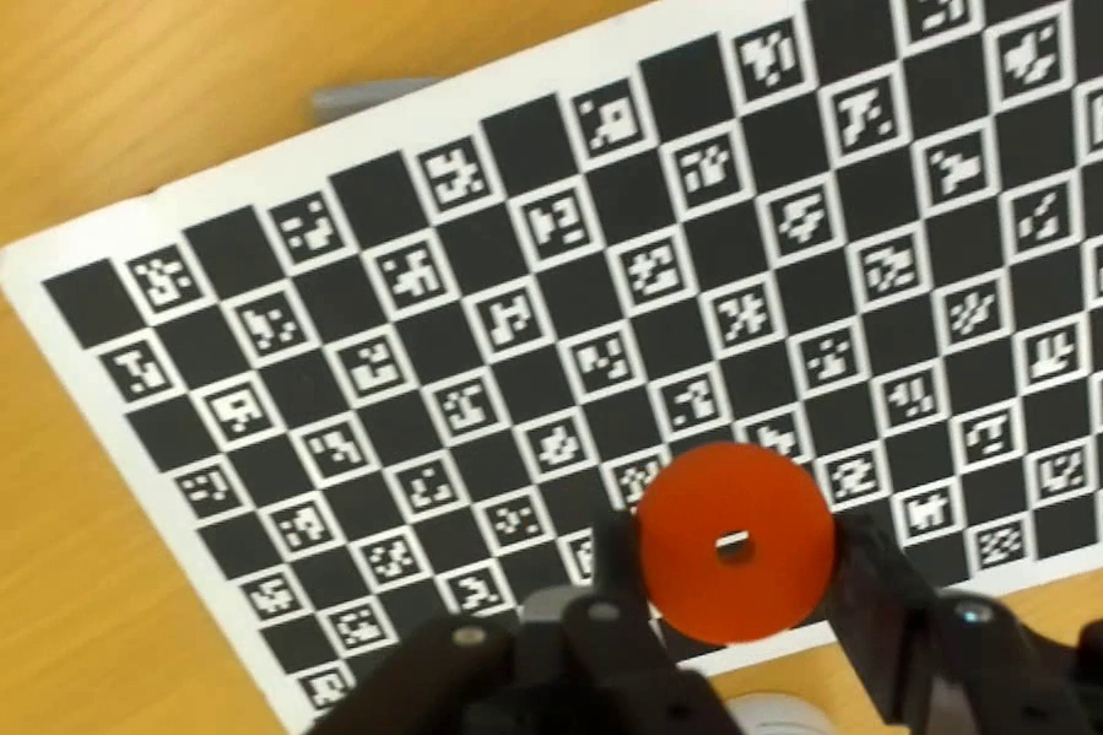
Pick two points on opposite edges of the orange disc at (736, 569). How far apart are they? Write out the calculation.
Physical size ≈ 3.6 cm
Opposite edges: (736, 444), (736, 642)
Size in pixels = 642 - 444 = 198 px
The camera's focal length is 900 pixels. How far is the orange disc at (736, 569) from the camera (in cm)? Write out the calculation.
Distance from the camera = focal length × physical size / size in pixels = 900 × 3.6 / 198 = 16.4 cm
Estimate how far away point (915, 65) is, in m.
0.22
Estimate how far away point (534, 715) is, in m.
0.12
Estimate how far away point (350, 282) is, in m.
0.24
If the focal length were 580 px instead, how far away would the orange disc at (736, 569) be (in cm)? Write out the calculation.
Distance from the camera = focal length × physical size / size in pixels = 580 × 3.6 / 198 = 10.5 cm
